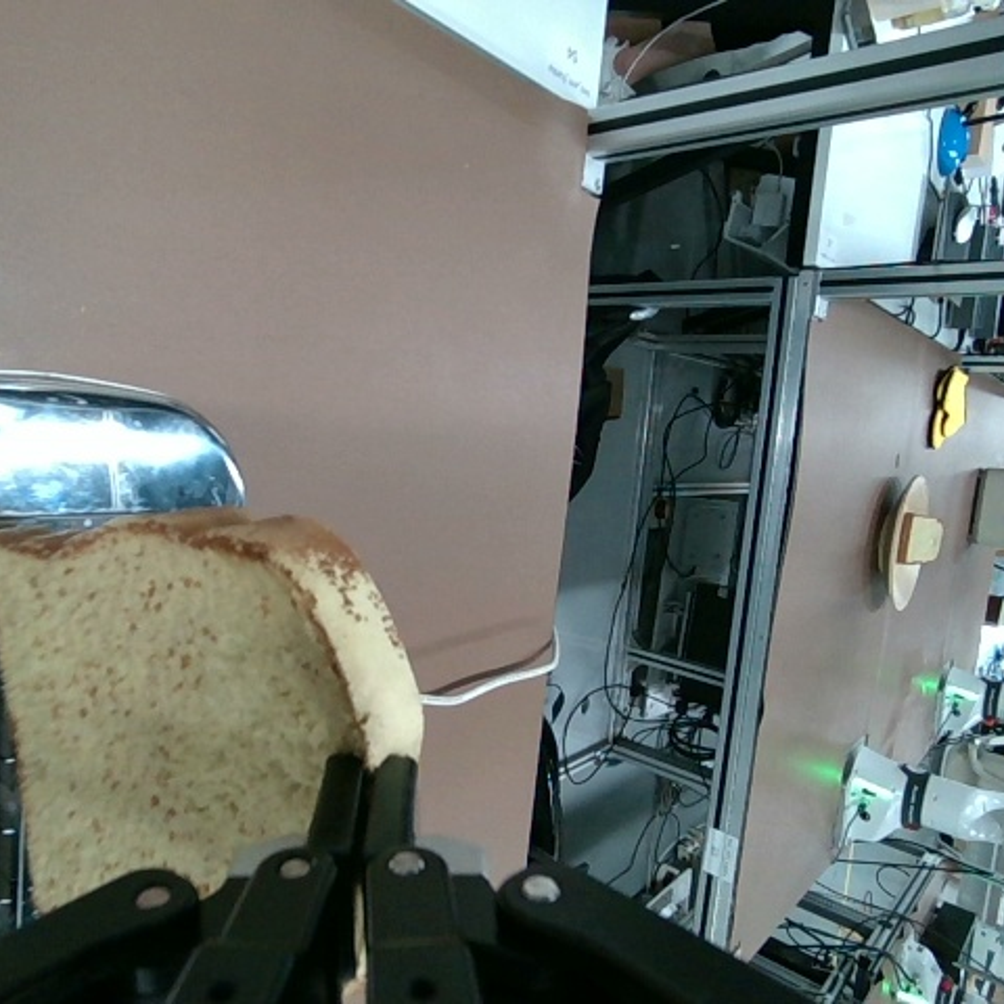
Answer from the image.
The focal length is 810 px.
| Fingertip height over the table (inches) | 13 |
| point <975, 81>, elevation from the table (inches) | 12 |
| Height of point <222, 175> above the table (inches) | 0 |
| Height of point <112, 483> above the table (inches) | 7 |
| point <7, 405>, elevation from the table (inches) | 7 |
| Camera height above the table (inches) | 17 |
